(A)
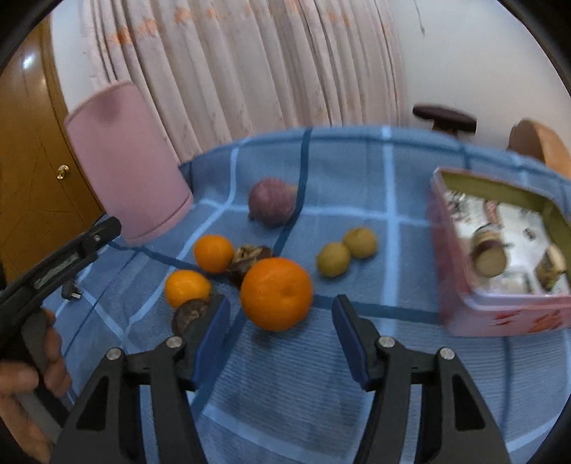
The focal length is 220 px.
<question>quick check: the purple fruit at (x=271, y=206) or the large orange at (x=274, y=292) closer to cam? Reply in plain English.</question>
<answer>Of the large orange at (x=274, y=292) and the purple fruit at (x=271, y=206), the one nearer the lens is the large orange.</answer>
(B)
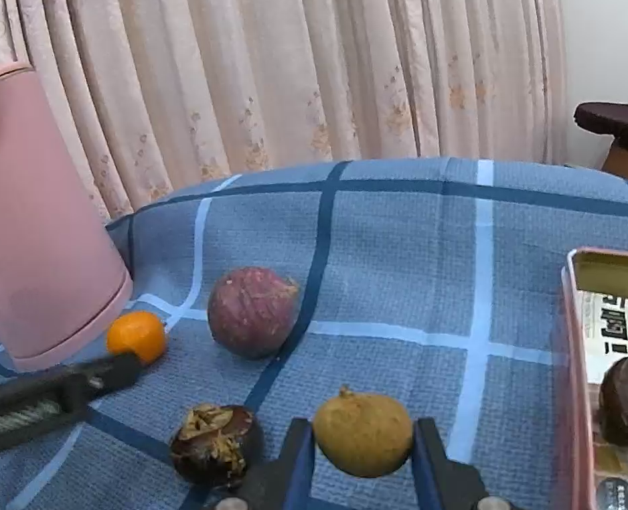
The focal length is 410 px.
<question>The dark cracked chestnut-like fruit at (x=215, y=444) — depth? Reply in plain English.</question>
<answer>Measured from the camera, the dark cracked chestnut-like fruit at (x=215, y=444) is 149 millimeters away.</answer>
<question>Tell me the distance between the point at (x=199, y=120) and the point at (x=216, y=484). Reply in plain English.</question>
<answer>The point at (x=199, y=120) and the point at (x=216, y=484) sit about 918 millimeters from each other.</answer>
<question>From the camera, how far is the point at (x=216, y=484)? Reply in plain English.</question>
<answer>The distance between the camera and the point at (x=216, y=484) comes out to 148 millimeters.</answer>
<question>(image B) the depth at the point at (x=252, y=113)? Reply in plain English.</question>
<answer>The point at (x=252, y=113) appears at a camera distance of 1039 millimeters.</answer>
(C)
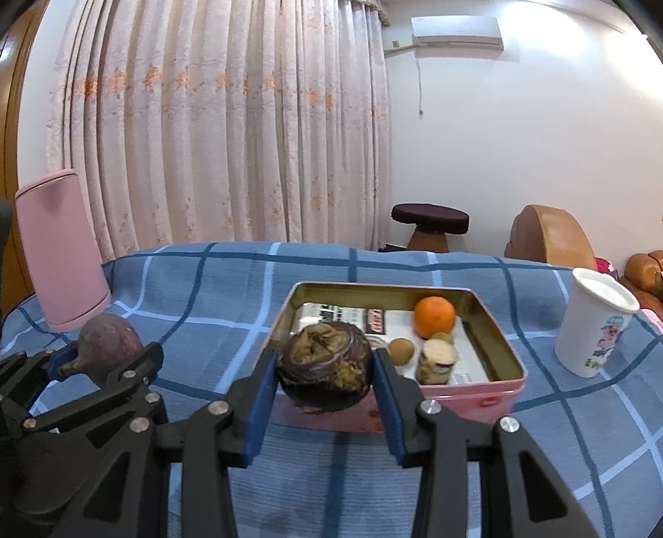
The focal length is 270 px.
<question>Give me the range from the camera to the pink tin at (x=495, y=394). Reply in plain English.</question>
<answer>The camera sees the pink tin at (x=495, y=394) at a depth of 147 millimeters.</answer>
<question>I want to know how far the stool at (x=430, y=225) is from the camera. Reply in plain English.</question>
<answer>Along the camera's viewing axis, the stool at (x=430, y=225) is 1899 millimeters out.</answer>
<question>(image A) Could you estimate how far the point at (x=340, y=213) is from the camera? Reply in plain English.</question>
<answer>Judging by eye, the point at (x=340, y=213) is 218 millimeters from the camera.</answer>
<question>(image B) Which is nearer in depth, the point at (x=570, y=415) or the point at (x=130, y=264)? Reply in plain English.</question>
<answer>From the camera's viewpoint, the closer of the point at (x=570, y=415) and the point at (x=130, y=264) is the point at (x=570, y=415).</answer>
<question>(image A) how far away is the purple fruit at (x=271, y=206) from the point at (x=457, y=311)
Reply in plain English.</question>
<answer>Measured in 3D, the distance from the point at (x=457, y=311) to the purple fruit at (x=271, y=206) is 175 millimeters.</answer>
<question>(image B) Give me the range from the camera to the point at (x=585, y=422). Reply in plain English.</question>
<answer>The point at (x=585, y=422) appears at a camera distance of 96 millimeters.</answer>
